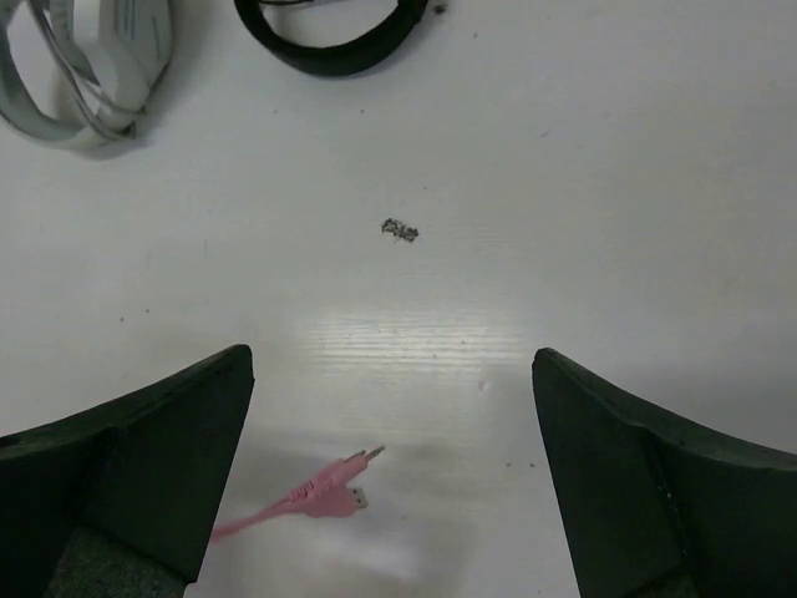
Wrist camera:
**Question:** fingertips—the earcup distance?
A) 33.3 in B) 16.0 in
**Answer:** B)

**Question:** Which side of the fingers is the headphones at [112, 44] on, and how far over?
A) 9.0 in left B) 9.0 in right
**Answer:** A)

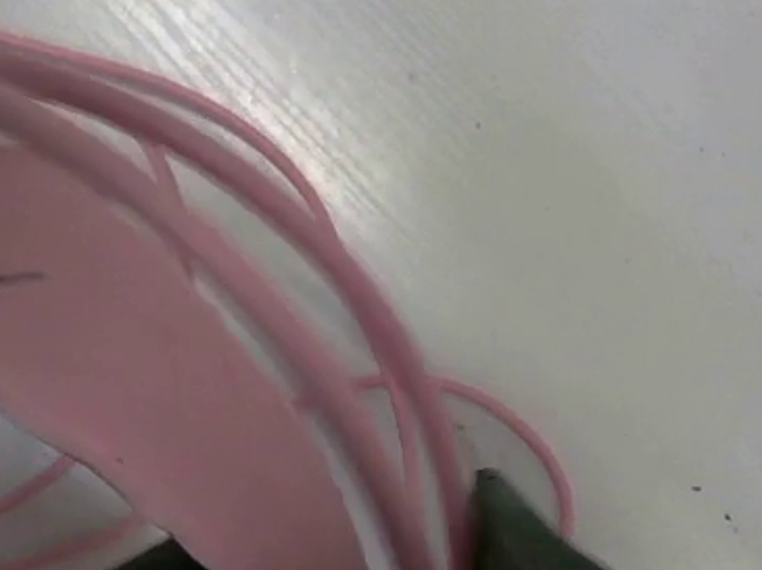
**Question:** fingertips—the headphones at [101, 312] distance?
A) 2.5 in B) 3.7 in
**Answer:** A)

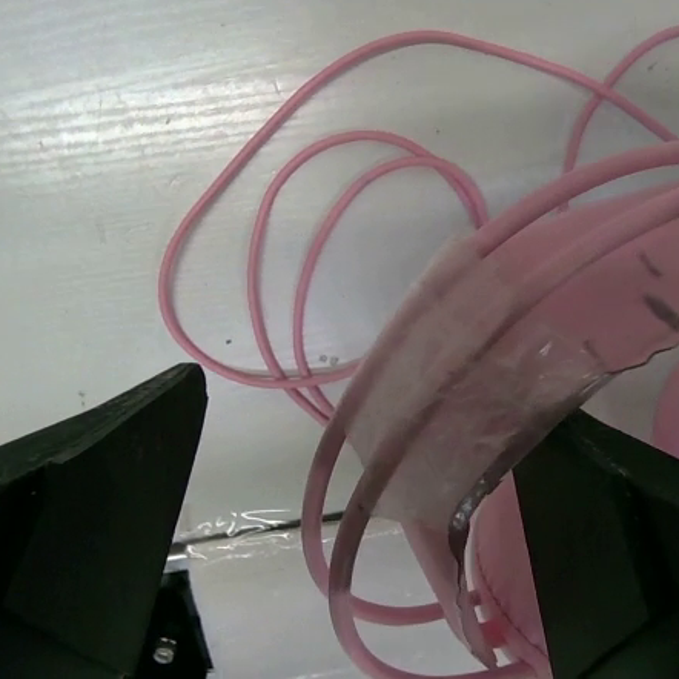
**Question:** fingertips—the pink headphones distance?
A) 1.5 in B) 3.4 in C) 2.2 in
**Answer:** C)

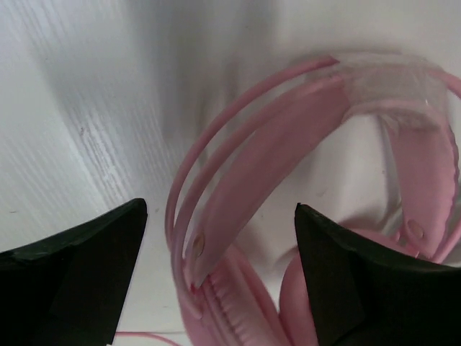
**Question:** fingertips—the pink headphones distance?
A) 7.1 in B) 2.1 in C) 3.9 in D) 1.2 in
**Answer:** B)

